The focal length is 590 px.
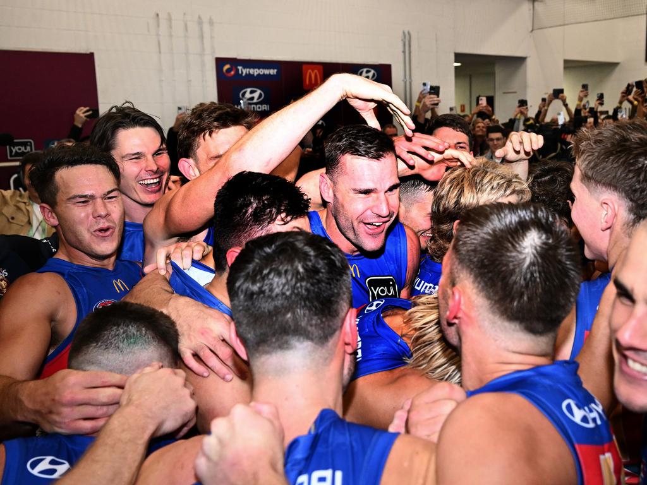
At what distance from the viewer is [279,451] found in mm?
1364

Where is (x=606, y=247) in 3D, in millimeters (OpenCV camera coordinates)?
(1158, 19, 2412)

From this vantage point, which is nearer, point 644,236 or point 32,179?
point 644,236

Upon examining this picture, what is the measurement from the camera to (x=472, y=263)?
5.45 feet

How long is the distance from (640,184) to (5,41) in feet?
30.5

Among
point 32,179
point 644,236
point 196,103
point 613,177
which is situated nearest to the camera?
point 644,236

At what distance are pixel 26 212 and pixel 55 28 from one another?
442cm

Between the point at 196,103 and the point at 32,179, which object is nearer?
the point at 32,179

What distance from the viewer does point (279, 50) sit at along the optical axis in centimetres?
1216

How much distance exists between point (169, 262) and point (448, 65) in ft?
44.5

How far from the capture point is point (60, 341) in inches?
117

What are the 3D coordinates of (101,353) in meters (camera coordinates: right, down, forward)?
(-0.78, 0.39, 2.06)

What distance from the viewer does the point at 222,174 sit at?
112 inches

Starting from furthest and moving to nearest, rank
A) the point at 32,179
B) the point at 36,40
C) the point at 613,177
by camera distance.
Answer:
the point at 36,40 > the point at 32,179 > the point at 613,177

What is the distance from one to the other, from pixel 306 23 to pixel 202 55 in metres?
2.58

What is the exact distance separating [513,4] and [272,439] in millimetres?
17919

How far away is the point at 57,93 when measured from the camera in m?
9.50

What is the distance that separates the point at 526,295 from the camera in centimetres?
159

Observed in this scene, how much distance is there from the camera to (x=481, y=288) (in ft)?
5.36

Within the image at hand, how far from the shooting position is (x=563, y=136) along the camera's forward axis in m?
10.1

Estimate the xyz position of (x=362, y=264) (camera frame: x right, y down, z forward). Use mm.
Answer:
(244, 137, 3697)

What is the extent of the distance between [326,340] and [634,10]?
18175 mm

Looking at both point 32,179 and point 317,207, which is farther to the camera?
point 317,207
